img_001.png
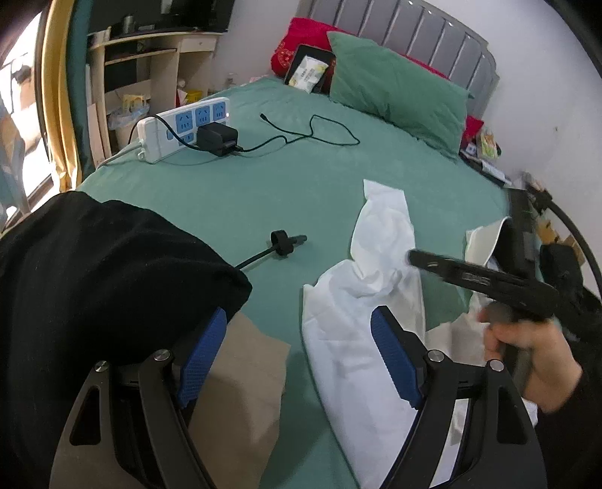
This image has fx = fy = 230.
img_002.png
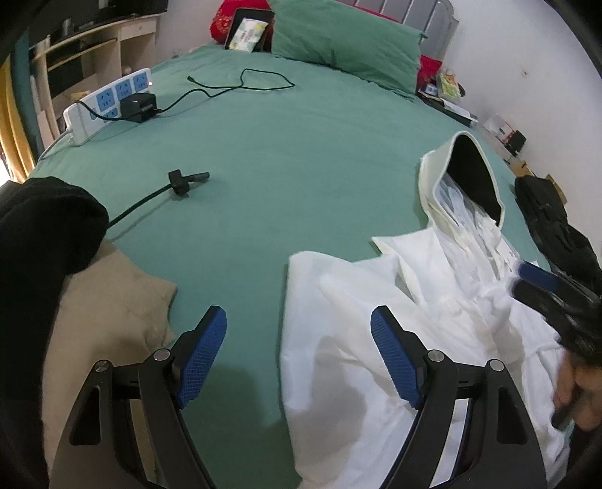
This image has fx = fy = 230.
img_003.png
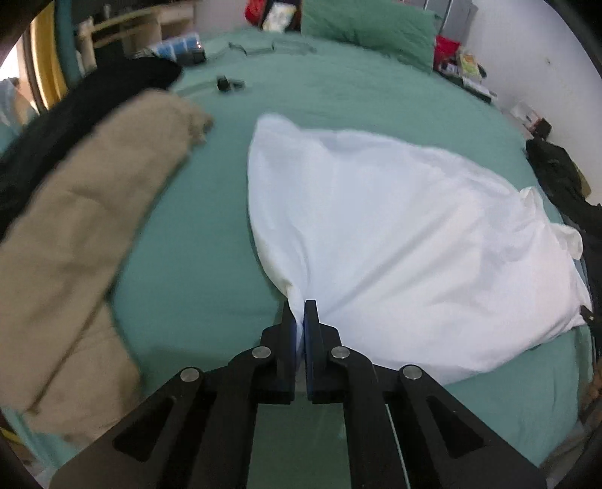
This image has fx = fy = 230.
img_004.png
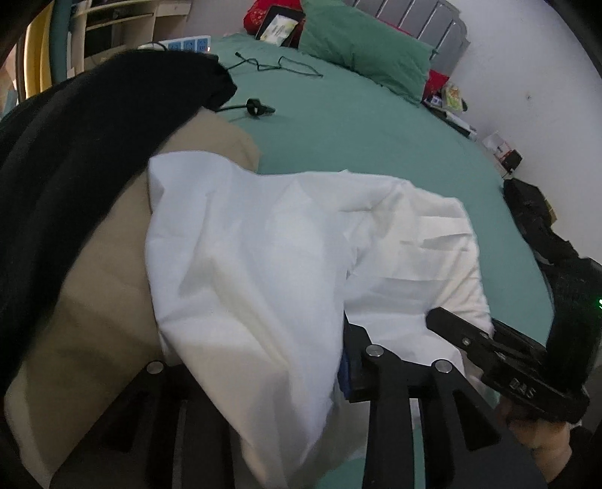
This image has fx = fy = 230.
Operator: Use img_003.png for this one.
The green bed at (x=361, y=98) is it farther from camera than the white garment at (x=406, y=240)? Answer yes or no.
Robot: yes
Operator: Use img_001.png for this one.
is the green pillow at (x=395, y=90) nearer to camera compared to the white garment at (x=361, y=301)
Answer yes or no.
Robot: no
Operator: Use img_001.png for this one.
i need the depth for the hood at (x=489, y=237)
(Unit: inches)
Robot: Maybe 11.1 inches.
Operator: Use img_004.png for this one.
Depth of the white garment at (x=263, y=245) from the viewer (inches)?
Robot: 3.8 inches, roughly.
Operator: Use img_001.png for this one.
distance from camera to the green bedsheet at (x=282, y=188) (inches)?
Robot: Somewhere near 12.7 inches.
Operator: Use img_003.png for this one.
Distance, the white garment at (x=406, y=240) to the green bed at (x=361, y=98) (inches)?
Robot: I get 11.1 inches.
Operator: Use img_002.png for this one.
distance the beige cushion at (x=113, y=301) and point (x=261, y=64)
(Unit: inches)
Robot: That's roughly 30.7 inches.
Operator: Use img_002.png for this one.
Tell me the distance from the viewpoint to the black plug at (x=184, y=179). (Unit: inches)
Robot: Around 7.6 inches.
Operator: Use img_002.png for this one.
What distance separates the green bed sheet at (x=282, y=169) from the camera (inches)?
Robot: 10.1 inches, roughly.
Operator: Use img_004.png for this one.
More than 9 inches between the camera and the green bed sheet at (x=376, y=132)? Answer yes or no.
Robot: yes
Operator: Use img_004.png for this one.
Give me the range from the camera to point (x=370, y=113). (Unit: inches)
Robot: That's 17.0 inches.
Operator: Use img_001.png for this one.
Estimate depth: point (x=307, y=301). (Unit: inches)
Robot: Close to 7.9 inches.
